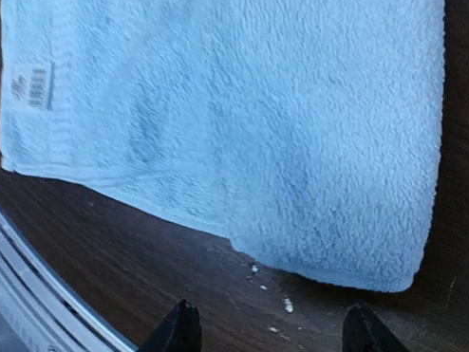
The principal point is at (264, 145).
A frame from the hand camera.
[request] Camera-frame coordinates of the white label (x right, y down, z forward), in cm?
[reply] (-14.2, -4.0, 15.8)
